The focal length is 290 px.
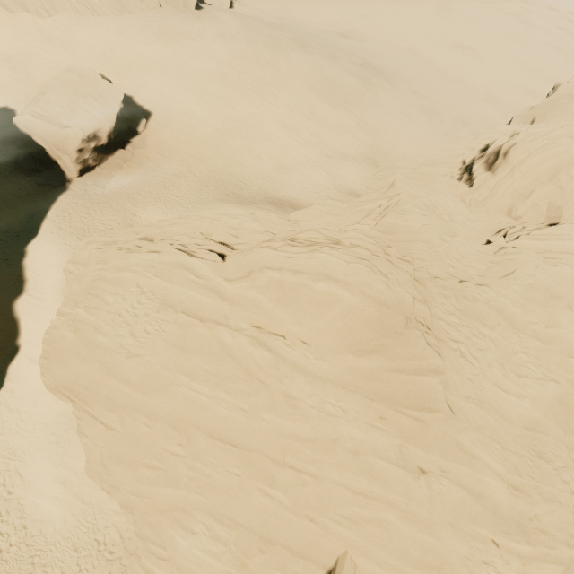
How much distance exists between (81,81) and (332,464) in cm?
3844

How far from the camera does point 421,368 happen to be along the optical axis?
10.8 metres

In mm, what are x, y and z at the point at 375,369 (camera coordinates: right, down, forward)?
(3610, 3353, 11727)

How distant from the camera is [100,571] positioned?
55.3ft

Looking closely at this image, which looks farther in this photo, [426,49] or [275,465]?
[426,49]

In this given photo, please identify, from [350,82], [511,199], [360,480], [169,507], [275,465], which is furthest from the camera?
[350,82]

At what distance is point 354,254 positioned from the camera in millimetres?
12383

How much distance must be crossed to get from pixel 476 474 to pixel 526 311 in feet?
27.6

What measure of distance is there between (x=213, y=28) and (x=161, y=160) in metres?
24.2

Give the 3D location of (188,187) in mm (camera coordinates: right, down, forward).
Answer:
(-10367, -10462, 30297)

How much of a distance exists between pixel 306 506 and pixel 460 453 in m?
6.95

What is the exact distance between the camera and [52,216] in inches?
1029

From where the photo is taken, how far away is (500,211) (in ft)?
72.4

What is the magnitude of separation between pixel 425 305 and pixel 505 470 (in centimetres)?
679

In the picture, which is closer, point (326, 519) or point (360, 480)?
point (360, 480)

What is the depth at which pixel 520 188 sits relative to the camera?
2039 centimetres

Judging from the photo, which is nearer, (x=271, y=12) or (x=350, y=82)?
(x=350, y=82)

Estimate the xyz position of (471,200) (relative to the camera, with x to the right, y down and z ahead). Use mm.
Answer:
(14961, -7025, 23297)

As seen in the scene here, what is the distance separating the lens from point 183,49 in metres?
36.8

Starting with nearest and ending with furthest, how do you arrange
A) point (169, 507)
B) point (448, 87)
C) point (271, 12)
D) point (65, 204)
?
point (169, 507), point (65, 204), point (448, 87), point (271, 12)

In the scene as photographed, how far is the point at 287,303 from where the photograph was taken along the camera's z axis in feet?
42.2

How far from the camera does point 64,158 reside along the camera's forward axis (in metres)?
27.5

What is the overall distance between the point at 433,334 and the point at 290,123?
115ft
